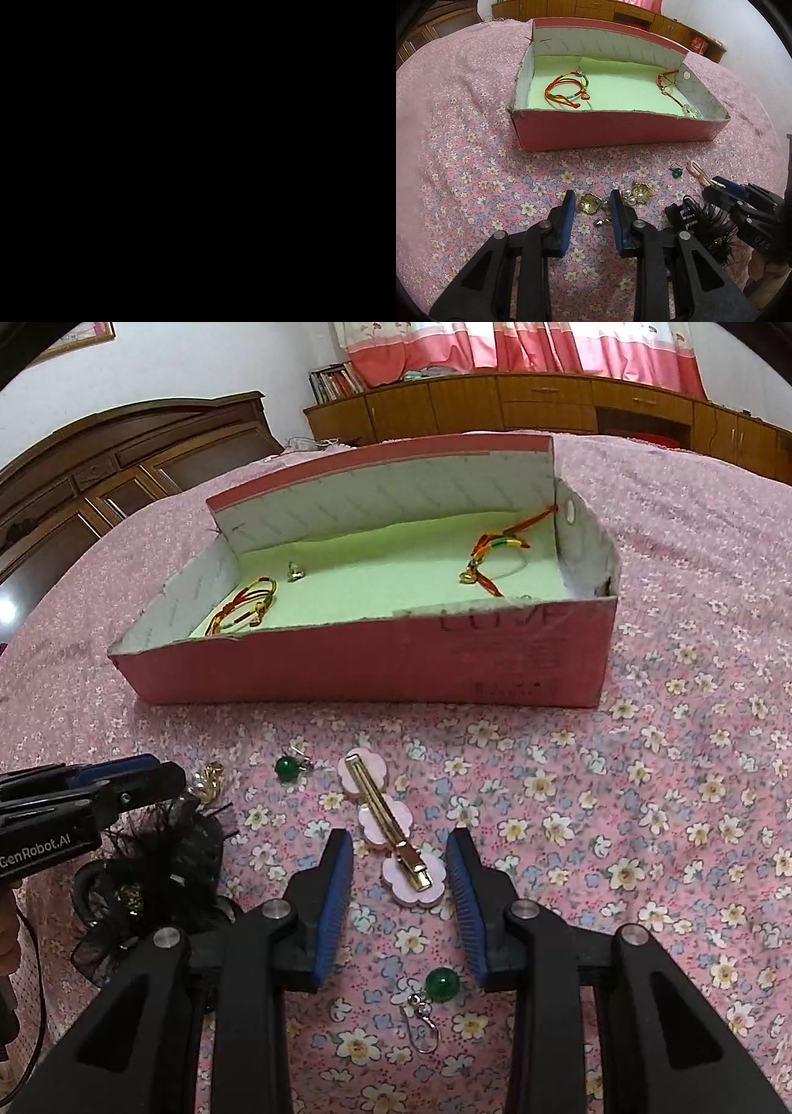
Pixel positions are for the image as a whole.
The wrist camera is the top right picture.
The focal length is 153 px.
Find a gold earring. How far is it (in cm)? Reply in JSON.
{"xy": [589, 205], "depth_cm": 11.5}
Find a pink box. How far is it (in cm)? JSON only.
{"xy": [613, 129], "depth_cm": 11.6}
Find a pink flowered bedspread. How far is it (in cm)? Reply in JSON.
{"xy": [470, 139], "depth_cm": 12.2}
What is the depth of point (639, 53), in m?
0.205
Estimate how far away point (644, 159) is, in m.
0.142
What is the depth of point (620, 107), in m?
0.176
